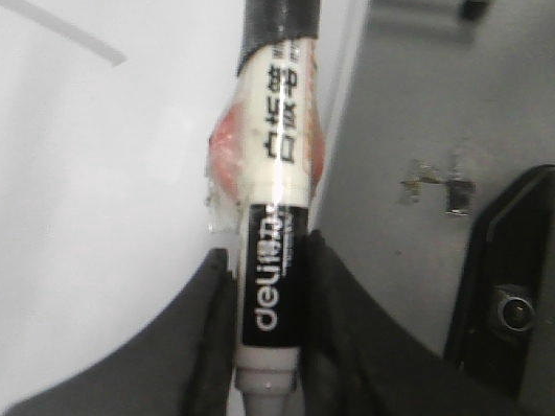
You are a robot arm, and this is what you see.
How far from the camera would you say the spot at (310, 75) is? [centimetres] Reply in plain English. Around 11.8 centimetres.
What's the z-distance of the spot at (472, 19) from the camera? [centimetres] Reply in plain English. The spot at (472, 19) sits about 108.6 centimetres away.
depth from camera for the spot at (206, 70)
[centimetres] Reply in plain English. It's roughly 31.4 centimetres from the lens.
